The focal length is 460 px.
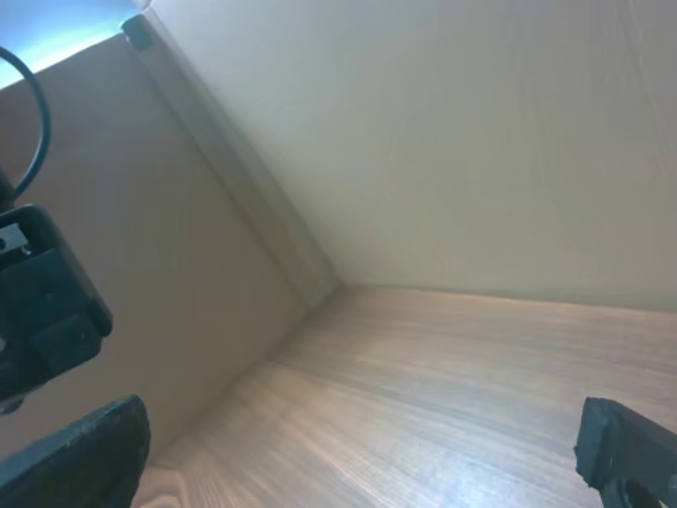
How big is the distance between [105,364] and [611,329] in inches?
35.82

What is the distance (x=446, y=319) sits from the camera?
31.31 inches

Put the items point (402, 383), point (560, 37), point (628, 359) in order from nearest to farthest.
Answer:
point (560, 37) < point (628, 359) < point (402, 383)

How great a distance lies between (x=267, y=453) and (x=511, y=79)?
26.37 inches

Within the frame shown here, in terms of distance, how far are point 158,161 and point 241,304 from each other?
362 millimetres

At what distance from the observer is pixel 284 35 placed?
2.453 ft

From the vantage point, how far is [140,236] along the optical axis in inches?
38.96

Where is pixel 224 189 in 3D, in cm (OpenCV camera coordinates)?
(-26.0, -14.8, 107.6)

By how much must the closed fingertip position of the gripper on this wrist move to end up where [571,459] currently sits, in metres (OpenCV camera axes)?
(0.235, 0.178, 0.359)

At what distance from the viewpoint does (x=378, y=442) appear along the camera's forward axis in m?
0.639

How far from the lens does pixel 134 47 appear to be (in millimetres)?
996

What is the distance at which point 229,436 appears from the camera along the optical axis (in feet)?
2.902

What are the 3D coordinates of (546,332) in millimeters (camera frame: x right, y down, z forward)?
(295, 111, 627)

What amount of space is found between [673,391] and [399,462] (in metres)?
0.327

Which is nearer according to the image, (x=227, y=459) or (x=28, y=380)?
(x=28, y=380)

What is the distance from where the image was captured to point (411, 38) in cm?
57.3

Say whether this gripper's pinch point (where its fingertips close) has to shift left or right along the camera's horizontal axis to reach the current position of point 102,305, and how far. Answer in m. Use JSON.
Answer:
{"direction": "left", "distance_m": 0.110}

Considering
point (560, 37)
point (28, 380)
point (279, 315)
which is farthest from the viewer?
point (279, 315)

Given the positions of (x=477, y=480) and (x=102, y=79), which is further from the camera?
(x=102, y=79)

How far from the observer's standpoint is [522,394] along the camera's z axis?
56.1 centimetres

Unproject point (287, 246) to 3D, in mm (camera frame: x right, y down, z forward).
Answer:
(-125, -19, 1141)

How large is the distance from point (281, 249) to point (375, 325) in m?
0.340

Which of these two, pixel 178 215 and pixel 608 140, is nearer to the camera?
pixel 608 140

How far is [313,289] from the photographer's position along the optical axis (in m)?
1.169

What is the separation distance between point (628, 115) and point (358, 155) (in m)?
0.450

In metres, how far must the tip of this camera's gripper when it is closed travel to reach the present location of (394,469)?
0.549

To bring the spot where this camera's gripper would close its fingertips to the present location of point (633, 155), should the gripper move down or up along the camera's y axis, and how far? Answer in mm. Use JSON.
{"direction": "up", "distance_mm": 139}
